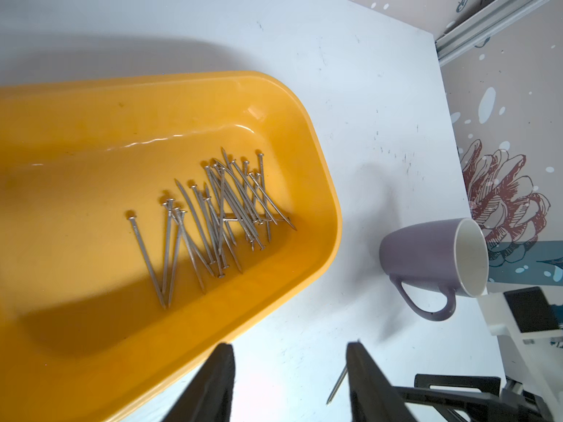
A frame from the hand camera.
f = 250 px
The purple mug or the shallow yellow plastic tub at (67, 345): which one is nearer the fingertips?
Options: the shallow yellow plastic tub | the purple mug
the shallow yellow plastic tub
